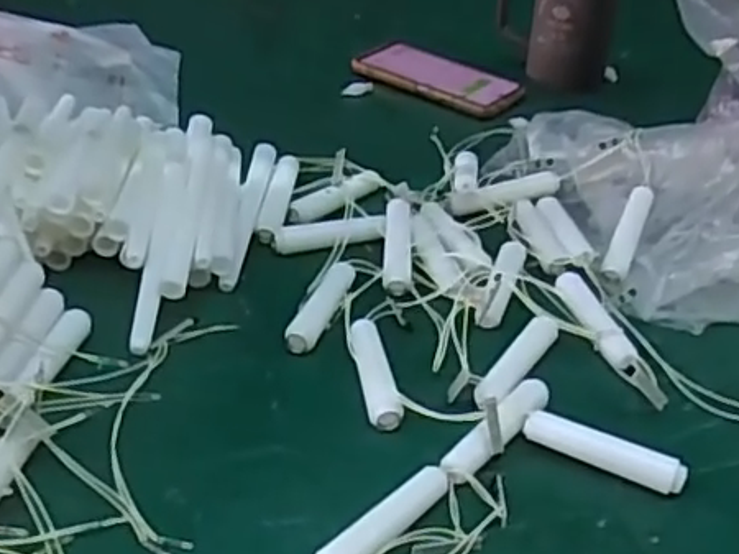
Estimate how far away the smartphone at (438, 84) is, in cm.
93.1
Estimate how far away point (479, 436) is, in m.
0.51
